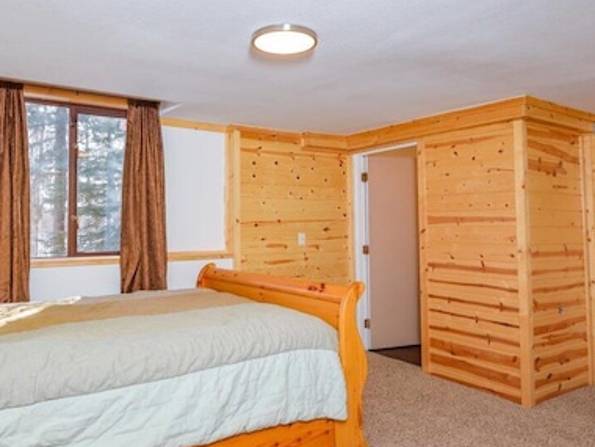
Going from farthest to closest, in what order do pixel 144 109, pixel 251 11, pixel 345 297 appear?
1. pixel 144 109
2. pixel 345 297
3. pixel 251 11

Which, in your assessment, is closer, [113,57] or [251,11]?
[251,11]

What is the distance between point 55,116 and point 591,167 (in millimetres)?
4323

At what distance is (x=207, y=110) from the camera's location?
3808 millimetres

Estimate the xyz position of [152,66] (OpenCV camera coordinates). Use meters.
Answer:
(-0.87, -0.93, 2.72)

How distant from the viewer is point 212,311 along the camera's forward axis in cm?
236

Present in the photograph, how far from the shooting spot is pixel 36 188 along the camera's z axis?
10.9 ft

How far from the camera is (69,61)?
2.59 m

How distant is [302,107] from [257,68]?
105cm

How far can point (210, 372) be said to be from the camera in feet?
6.61

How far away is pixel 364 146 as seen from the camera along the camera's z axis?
4.91 metres

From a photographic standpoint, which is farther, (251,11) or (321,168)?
(321,168)

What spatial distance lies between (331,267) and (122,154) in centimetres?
246

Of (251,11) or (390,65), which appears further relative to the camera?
(390,65)

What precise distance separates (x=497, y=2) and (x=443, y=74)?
39.0 inches

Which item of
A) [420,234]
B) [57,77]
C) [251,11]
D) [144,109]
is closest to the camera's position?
[251,11]

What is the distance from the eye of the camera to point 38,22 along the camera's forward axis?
6.69ft

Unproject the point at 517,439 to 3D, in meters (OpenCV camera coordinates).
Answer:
(1.29, 1.28, 3.05)

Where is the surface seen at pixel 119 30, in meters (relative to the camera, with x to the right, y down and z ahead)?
(-0.85, -0.92, 2.16)

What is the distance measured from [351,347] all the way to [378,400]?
142 centimetres

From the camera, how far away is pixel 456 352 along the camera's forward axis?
13.5 feet

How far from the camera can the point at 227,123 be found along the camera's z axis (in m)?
4.30

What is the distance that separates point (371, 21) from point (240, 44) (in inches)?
26.5
